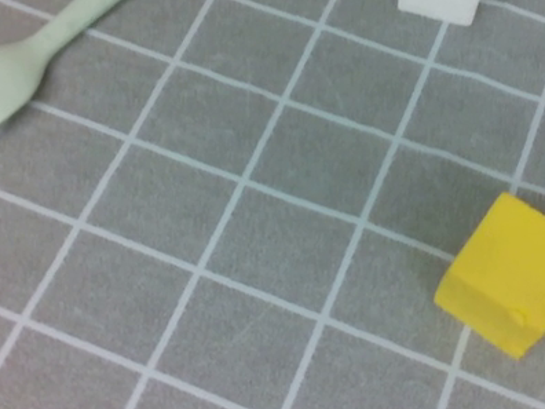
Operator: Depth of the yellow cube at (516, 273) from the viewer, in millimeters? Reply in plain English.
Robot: The distance between the lens and the yellow cube at (516, 273) is 260 mm.
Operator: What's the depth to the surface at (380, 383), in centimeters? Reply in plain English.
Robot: The surface at (380, 383) lies at roughly 28.2 cm from the camera.
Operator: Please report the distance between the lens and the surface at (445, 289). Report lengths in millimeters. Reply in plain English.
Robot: Along the camera's viewing axis, the surface at (445, 289) is 276 mm out.
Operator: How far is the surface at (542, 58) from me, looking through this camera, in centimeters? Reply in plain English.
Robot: The surface at (542, 58) is at a depth of 33.3 cm.
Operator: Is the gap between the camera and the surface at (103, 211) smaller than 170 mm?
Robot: No
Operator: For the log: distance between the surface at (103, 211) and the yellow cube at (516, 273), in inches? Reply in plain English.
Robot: The distance from the surface at (103, 211) to the yellow cube at (516, 273) is 5.9 in.
